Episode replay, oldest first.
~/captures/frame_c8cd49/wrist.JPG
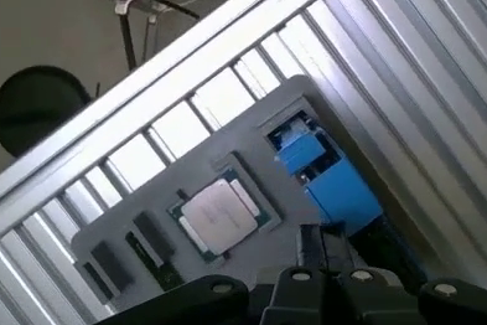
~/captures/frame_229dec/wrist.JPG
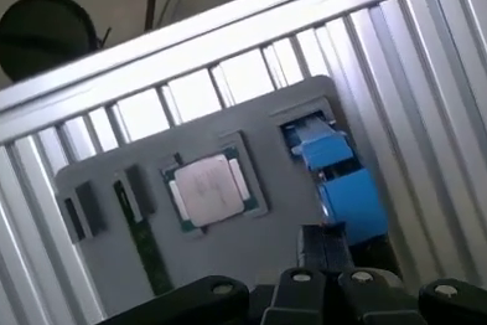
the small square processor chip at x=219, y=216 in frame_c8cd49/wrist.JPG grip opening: 49 mm
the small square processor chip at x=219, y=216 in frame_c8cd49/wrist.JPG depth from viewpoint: 327 mm
